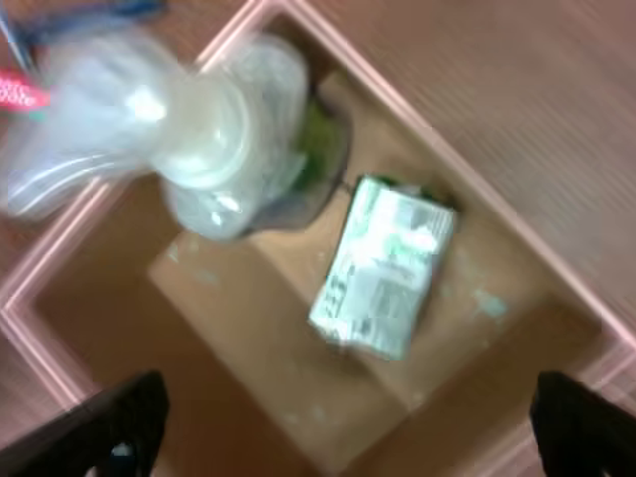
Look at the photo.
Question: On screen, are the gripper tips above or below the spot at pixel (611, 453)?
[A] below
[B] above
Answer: [B] above

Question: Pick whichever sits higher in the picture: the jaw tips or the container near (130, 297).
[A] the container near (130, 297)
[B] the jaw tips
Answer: [A] the container near (130, 297)

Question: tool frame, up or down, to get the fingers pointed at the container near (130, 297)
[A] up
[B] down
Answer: [B] down

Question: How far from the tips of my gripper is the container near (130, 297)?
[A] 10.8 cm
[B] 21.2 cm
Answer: [B] 21.2 cm

